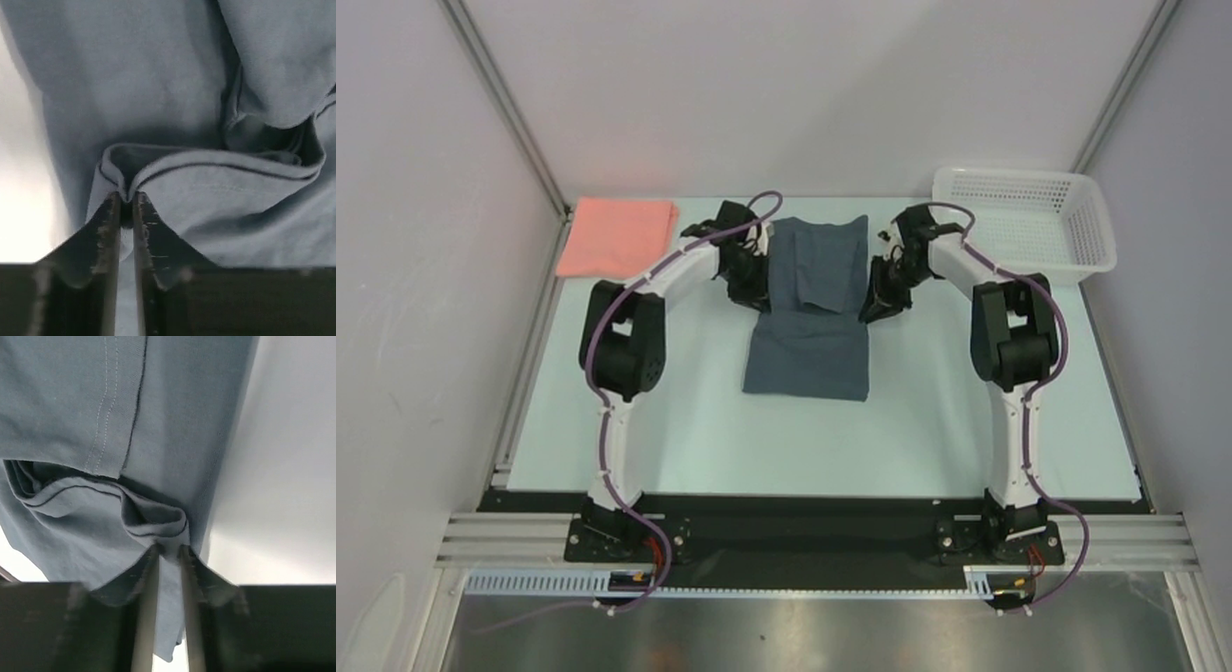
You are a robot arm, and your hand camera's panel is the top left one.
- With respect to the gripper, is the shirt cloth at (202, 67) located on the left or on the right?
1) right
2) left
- 1)
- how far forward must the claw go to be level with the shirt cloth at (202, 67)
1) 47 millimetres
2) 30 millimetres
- 1)
